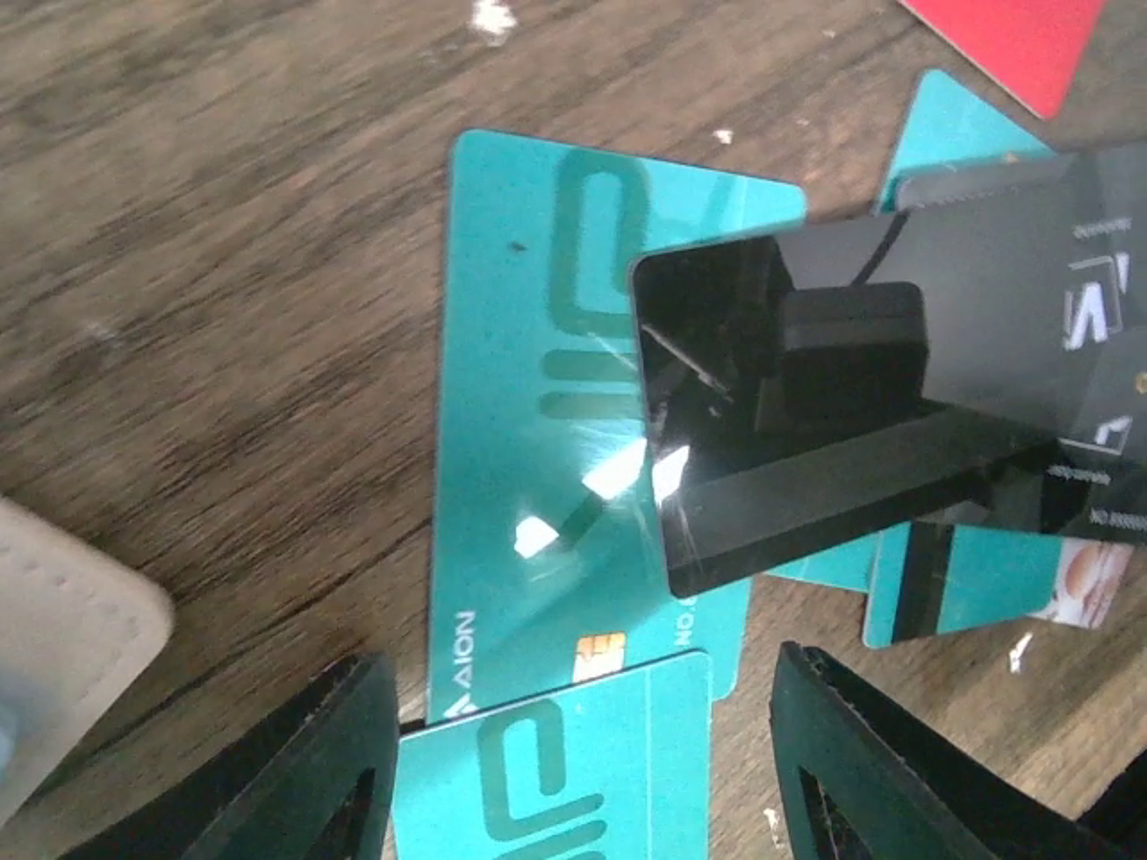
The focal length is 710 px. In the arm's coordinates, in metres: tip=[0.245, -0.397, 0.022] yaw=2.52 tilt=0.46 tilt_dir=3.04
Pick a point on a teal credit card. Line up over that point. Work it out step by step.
Teal credit card: at (592, 769)
Going straight down, the gripper lands at: (553, 650)
Gap right in the image: about 0.007 m
Gap up in the image: about -0.023 m
Image right, in the arm's axes = (cos(yaw), sin(yaw)) = (cos(2.52), sin(2.52)) = (-0.813, 0.582)
Image up, in the arm's axes = (-sin(yaw), cos(yaw)) = (-0.582, -0.813)
Move = gap right * image right + gap up * image up = 0.007 * (-0.813, 0.582) + (-0.023) * (-0.582, -0.813) = (0.008, 0.023) m
Goal = tip + move = (0.245, -0.397) + (0.008, 0.023) = (0.253, -0.374) m
Distance to move = sqrt(0.008^2 + 0.023^2) = 0.024 m
Lined up already (within 0.02 m)? 0.024 >= 0.02, so no
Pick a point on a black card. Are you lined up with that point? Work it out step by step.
Black card: at (857, 377)
Going straight down, the gripper lands at: (553, 650)
Gap right in the image: about 0.053 m
Gap up in the image: about 0.039 m
Image right, in the arm's axes = (cos(yaw), sin(yaw)) = (cos(2.52), sin(2.52)) = (-0.813, 0.582)
Image up, in the arm's axes = (-sin(yaw), cos(yaw)) = (-0.582, -0.813)
Move = gap right * image right + gap up * image up = 0.053 * (-0.813, 0.582) + 0.039 * (-0.582, -0.813) = (-0.066, -0.001) m
Goal = tip + move = (0.245, -0.397) + (-0.066, -0.001) = (0.179, -0.398) m
Distance to move = sqrt((-0.066)^2 + (-0.001)^2) = 0.066 m
Lined up (within 0.02 m)? 0.066 >= 0.02, so no
